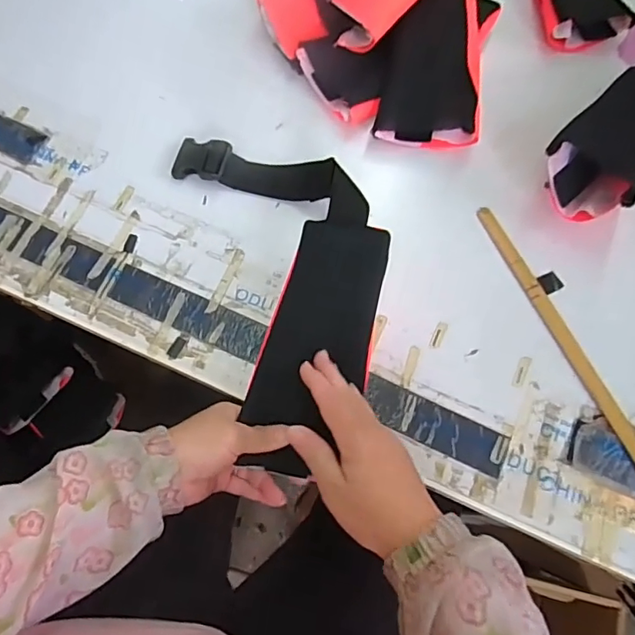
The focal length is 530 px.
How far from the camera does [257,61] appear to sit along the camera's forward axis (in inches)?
23.45

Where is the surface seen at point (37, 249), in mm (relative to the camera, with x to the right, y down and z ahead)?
(-279, -67, 505)

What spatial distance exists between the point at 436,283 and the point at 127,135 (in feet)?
1.182

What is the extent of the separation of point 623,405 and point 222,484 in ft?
1.215

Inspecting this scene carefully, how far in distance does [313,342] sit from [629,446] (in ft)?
0.958

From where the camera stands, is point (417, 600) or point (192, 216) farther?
point (192, 216)

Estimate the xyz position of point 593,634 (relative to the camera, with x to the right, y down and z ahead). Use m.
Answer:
(0.441, 0.510, 0.902)

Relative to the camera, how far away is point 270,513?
113.9 centimetres

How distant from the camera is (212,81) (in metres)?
0.582

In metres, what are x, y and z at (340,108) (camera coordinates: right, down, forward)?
(0.023, -0.226, 0.570)

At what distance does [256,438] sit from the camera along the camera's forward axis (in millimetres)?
444

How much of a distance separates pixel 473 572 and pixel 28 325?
565 millimetres

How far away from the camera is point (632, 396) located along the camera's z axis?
51.2 centimetres

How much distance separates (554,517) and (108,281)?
452mm

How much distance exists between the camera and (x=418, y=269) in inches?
21.17

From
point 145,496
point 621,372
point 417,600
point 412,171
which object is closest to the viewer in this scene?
point 417,600

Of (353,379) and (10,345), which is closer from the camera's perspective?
(353,379)

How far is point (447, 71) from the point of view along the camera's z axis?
56.3 centimetres

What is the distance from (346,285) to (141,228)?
221 millimetres

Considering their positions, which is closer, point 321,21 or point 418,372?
point 418,372

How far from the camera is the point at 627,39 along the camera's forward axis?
25.32 inches

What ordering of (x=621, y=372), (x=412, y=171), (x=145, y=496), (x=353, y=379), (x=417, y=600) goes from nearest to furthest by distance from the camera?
1. (x=417, y=600)
2. (x=145, y=496)
3. (x=353, y=379)
4. (x=621, y=372)
5. (x=412, y=171)

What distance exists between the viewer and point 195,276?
20.18 inches
